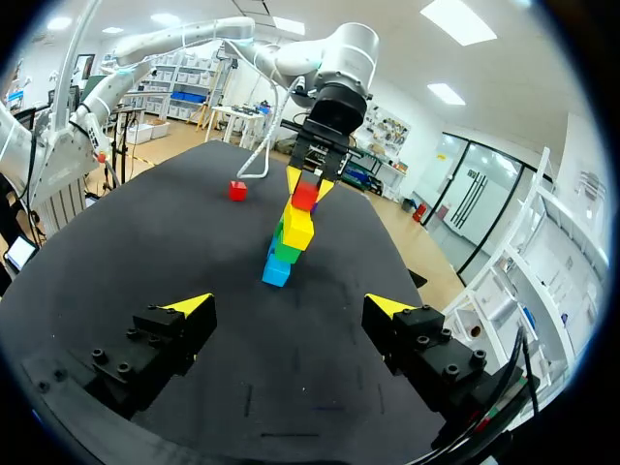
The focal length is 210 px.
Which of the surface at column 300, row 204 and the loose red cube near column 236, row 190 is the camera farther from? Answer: The loose red cube near column 236, row 190
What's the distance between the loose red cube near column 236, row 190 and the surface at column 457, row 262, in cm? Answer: Approximately 399.0 cm
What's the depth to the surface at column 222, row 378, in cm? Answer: Approximately 14.5 cm
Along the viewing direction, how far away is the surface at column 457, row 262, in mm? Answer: Approximately 2839 mm
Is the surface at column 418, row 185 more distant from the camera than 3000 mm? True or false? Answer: True
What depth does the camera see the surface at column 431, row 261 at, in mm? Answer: Approximately 2607 mm
